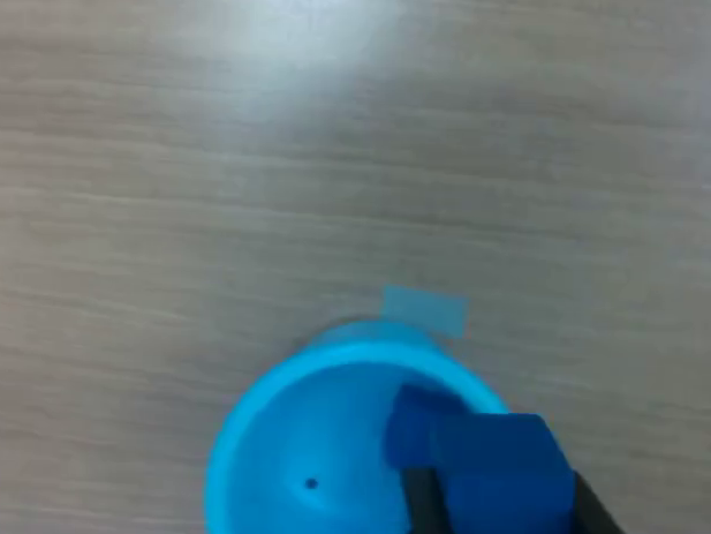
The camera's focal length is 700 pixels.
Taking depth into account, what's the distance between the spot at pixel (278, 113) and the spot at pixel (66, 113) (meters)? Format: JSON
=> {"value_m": 0.083}
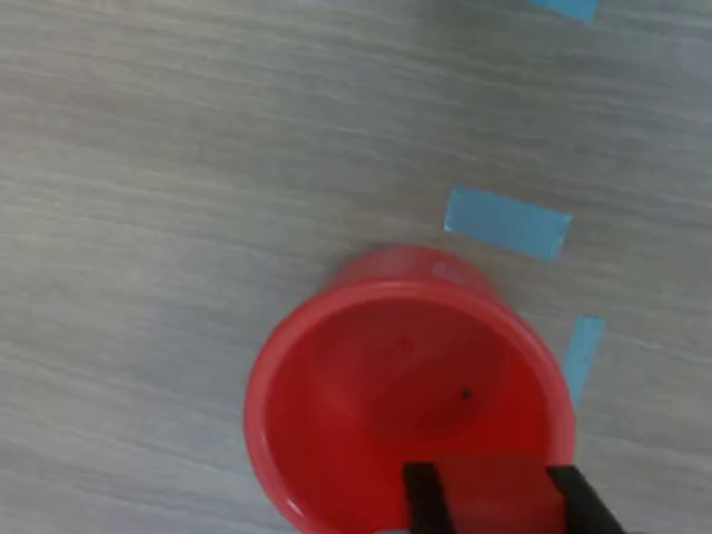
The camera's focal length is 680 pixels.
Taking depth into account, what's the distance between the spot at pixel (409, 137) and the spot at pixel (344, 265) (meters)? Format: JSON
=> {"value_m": 0.055}
